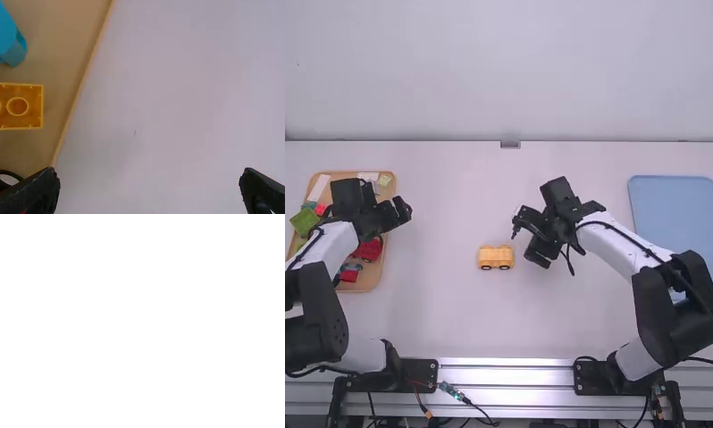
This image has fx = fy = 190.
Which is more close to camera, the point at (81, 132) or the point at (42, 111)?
point at (42, 111)

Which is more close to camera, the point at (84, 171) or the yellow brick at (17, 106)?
yellow brick at (17, 106)

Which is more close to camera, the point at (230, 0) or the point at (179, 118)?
point at (179, 118)

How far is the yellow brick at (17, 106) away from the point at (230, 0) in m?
0.260

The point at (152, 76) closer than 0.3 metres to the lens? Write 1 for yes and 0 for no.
1

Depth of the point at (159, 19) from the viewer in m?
0.202

